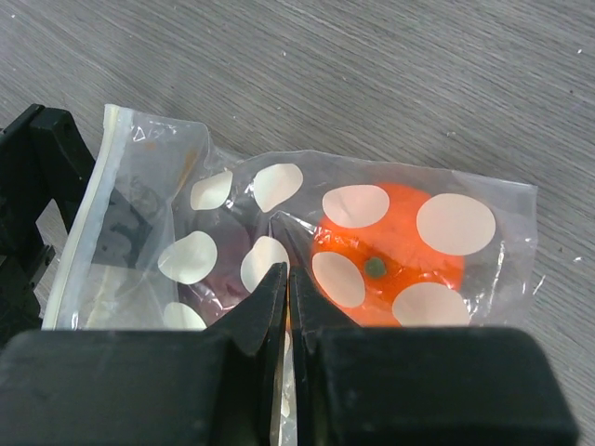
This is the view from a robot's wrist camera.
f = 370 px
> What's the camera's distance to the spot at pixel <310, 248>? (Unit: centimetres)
15.5 cm
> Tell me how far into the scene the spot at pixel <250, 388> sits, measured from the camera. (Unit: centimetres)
5.1 cm
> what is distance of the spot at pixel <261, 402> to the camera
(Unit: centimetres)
6.0 cm
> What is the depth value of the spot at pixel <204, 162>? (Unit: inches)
9.2 in
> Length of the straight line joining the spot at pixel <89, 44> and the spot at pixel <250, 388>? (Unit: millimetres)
332 mm
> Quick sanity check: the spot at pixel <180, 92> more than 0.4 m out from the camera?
no
